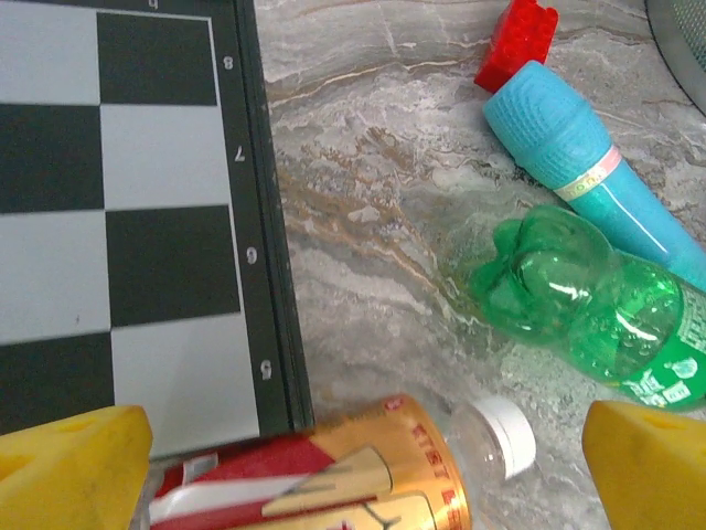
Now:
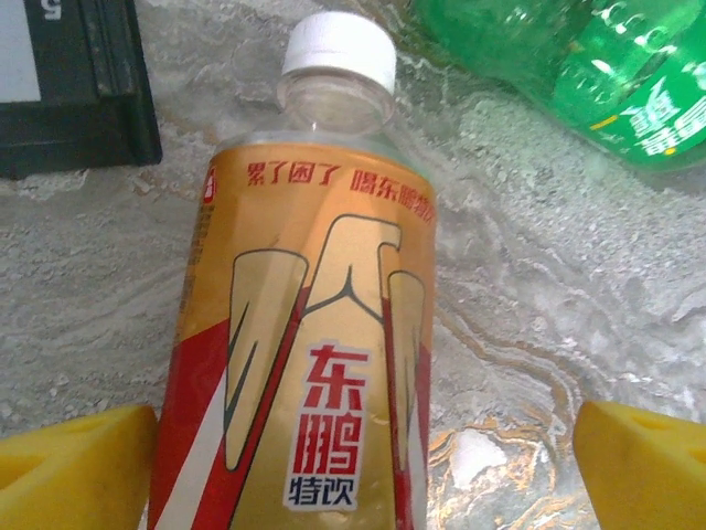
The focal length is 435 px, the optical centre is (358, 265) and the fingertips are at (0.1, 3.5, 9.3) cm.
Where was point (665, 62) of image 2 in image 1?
[651, 361]
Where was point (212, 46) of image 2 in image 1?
[328, 325]
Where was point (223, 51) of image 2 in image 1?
[335, 327]
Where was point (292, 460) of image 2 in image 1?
out of view
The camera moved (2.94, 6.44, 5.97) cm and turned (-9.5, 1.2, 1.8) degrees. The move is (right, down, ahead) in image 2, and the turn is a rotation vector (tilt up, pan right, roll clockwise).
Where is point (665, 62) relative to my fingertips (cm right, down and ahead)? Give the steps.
Match in image 1: (651, 361)
Lens distortion: small
Corrected for the turn = (651, 361) rotated by (9.5, -1.2, -1.8) degrees = (634, 278)
Parallax in y = 278 - 62 = 216 px
Pixels from centre = 278 - 265 = 13 px
Depth = (focal length × move down - pixels from centre × move ahead) / parallax = (435 × 6.44 - 13 × 5.97) / 216 = (2801.4 - 77.61) / 216 = 2723.79 / 216 = 12.6 cm
Right of the camera ≈ 9.0 cm
Down from the camera ≈ -6.0 cm
Offset = (right, down, depth) - fingertips = (9.0, -6.0, 12.6) - (0.1, 3.5, 9.3) = (8.9, -9.5, 3.3) cm
Would closing now pinch that exact spot? no
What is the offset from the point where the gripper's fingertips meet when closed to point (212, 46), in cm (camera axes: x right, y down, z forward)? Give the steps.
Match in image 1: (328, 325)
Lens distortion: small
Corrected for the turn = (328, 325) rotated by (9.5, -1.2, -1.8) degrees = (320, 254)
Parallax in y = 254 - 46 = 208 px
Pixels from centre = 254 - 265 = -11 px
Depth = (focal length × move down - pixels from centre × move ahead) / parallax = (435 × 6.44 - (-11) × 5.97) / 208 = (2801.4 - (-65.67)) / 208 = 2867.07 / 208 = 13.8 cm
Right of the camera = (x - centre x) × depth / focal length = (212 - 358) × 13.8 / 435 = -4.6 cm
Down from the camera = (y - centre y) × depth / focal length = (46 - 265) × 13.8 / 435 = -6.9 cm
Offset = (right, down, depth) - fingertips = (-4.6, -6.9, 13.8) - (0.1, 3.5, 9.3) = (-4.7, -10.4, 4.5) cm
Would closing now pinch that exact spot? no
